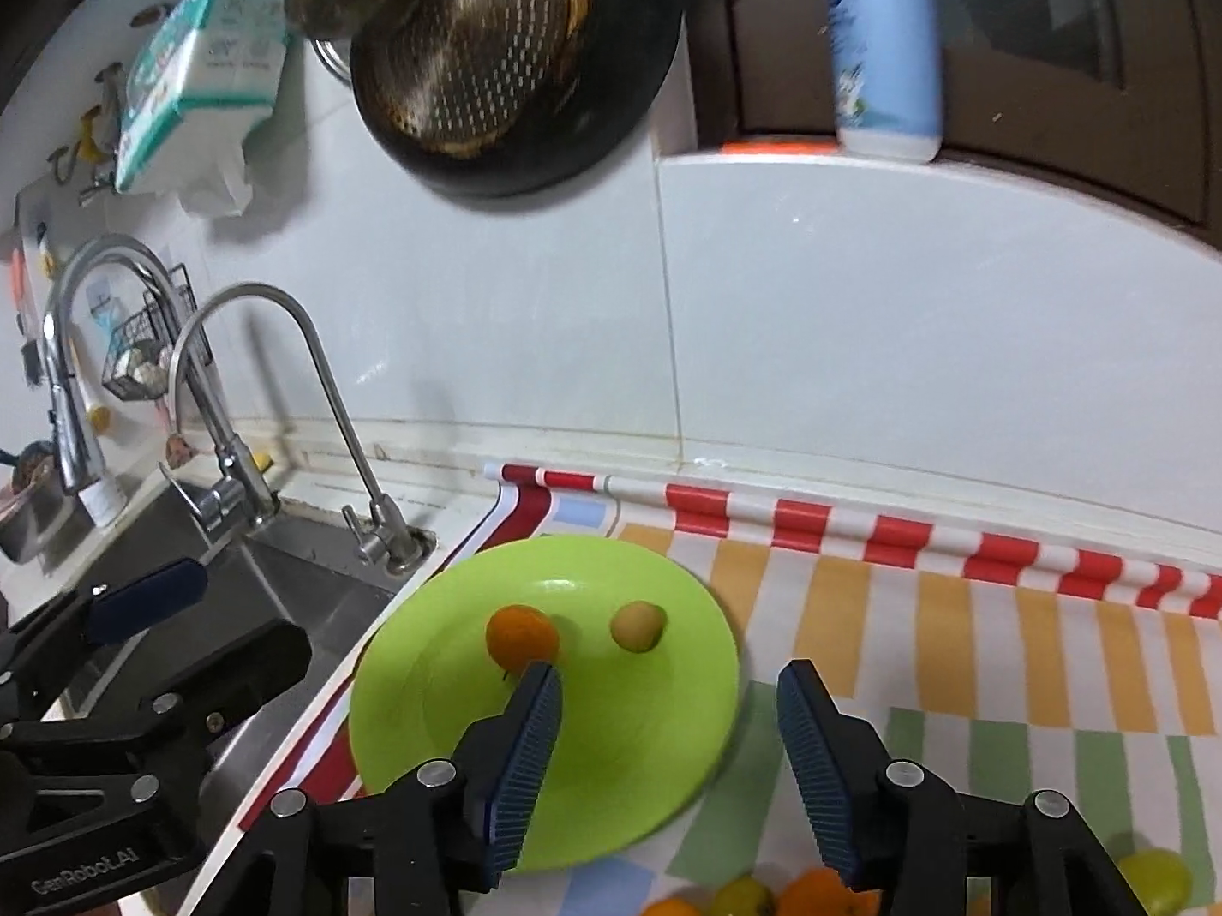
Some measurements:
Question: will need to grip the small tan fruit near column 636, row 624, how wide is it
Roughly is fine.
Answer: 3 centimeters

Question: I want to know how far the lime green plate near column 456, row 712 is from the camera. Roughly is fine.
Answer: 26 centimeters

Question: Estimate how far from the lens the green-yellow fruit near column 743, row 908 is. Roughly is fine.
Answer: 16 centimeters

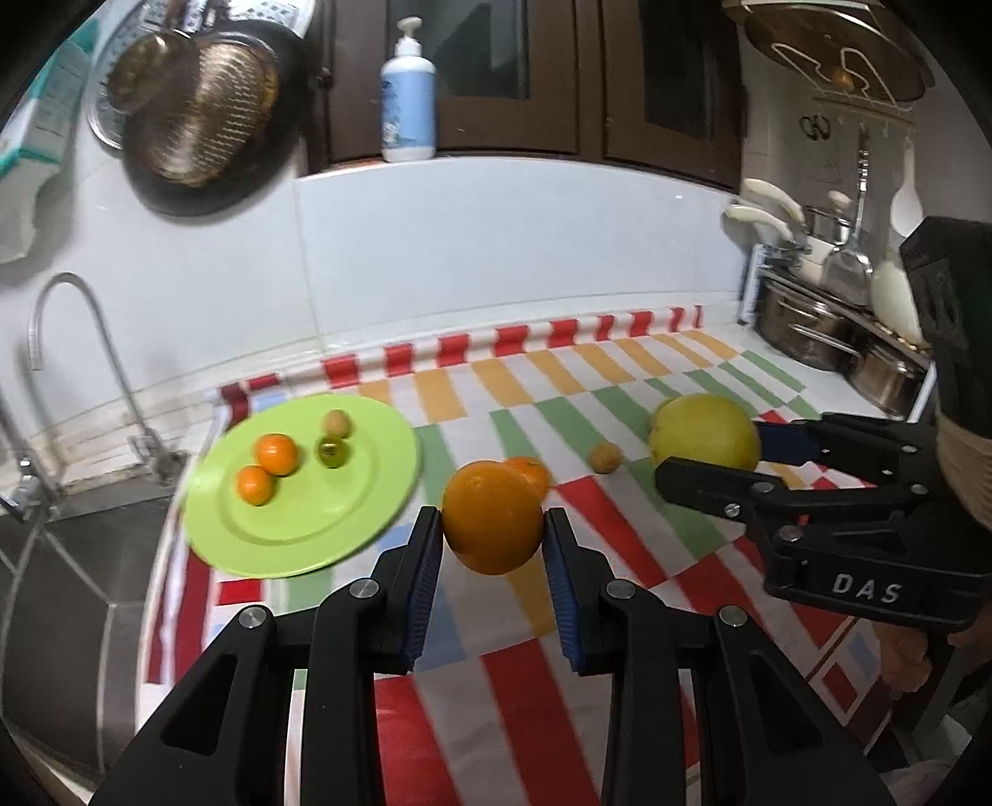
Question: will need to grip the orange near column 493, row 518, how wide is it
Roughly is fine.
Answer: 3 centimeters

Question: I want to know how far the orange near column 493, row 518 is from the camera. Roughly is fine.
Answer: 11 centimeters

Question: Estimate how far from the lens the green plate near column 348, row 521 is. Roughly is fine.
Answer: 25 centimeters

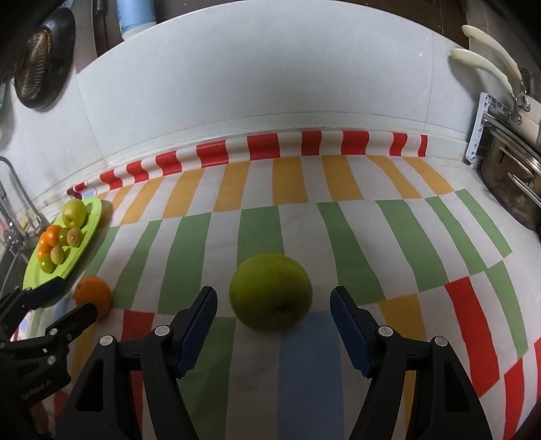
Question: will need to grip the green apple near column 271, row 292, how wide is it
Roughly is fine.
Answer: 5 centimeters

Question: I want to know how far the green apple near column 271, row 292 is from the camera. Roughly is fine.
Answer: 10 centimeters

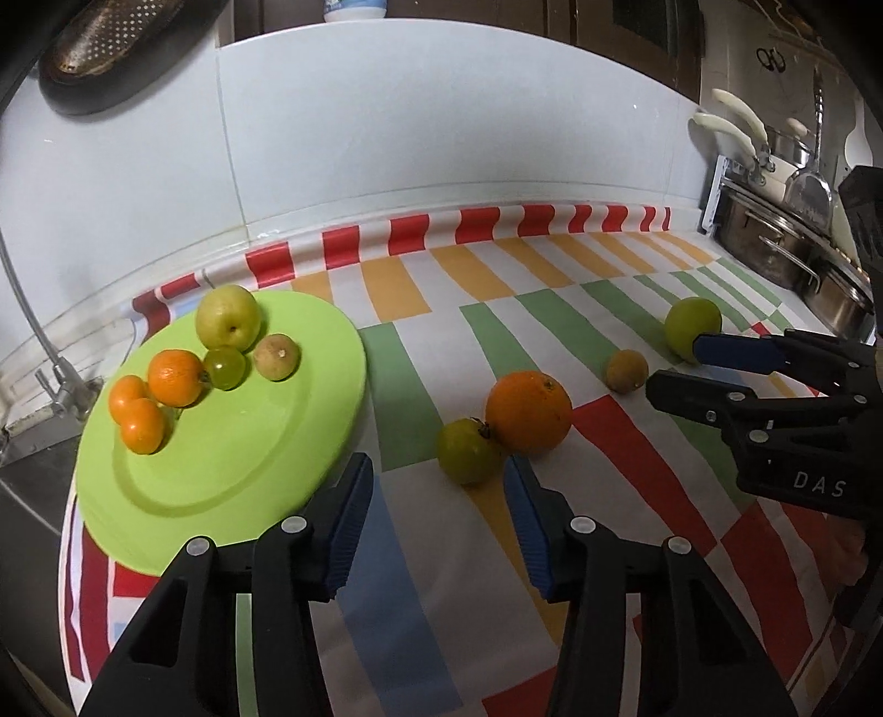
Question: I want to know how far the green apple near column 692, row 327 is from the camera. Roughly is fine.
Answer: 18 centimeters

